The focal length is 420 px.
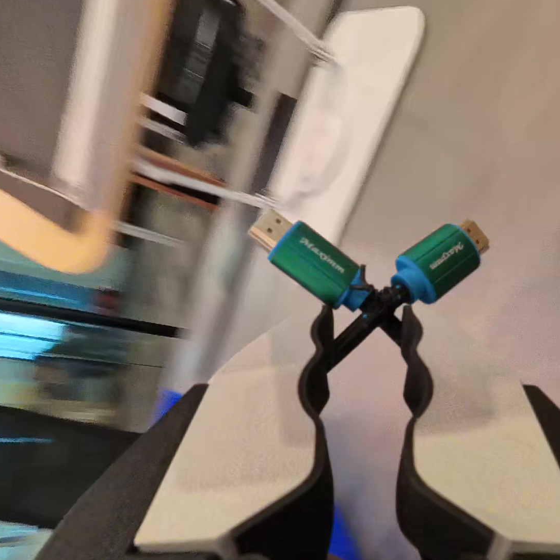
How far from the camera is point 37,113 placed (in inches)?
13.43

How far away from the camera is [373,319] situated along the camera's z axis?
130 millimetres

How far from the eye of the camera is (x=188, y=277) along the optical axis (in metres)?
3.960

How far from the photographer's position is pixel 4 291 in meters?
5.683

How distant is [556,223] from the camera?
0.566 feet

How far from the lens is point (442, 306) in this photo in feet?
0.731

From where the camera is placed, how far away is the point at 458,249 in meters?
0.123

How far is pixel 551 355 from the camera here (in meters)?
0.157
